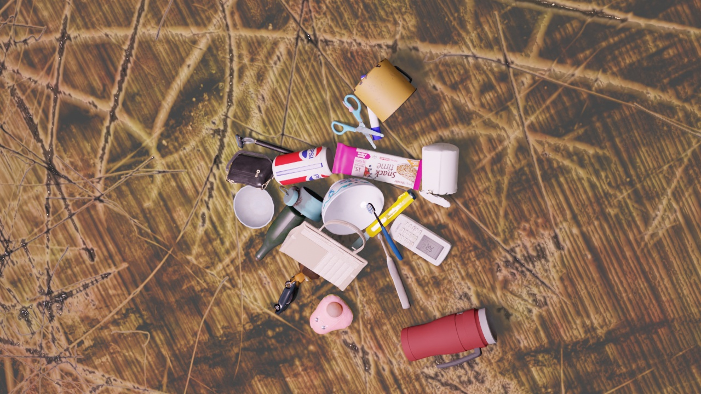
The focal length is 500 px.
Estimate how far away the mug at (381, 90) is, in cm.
104.8
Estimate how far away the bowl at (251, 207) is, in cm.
121.7
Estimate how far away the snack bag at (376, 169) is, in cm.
110.7
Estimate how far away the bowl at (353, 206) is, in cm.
112.0
